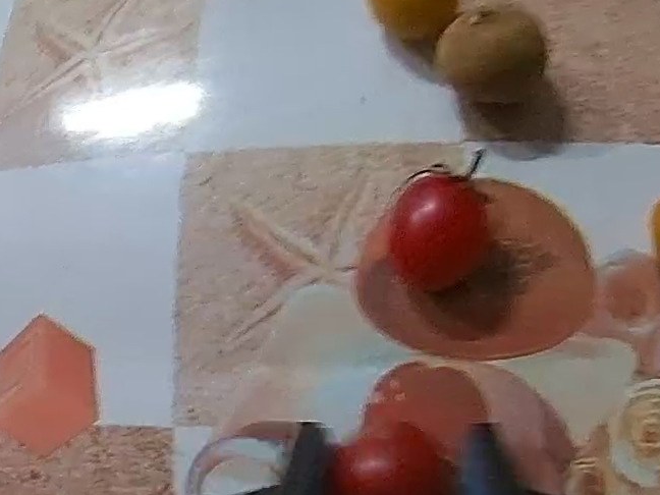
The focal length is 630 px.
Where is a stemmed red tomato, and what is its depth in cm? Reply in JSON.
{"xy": [439, 231], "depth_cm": 11.9}
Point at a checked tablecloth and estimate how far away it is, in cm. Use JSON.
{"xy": [106, 217], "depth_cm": 13.8}
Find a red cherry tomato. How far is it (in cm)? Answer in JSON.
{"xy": [387, 479], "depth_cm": 10.5}
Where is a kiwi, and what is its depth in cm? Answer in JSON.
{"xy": [489, 54], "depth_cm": 12.7}
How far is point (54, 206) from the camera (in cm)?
13.8
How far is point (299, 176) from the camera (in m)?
0.141
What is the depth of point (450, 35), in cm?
13.0
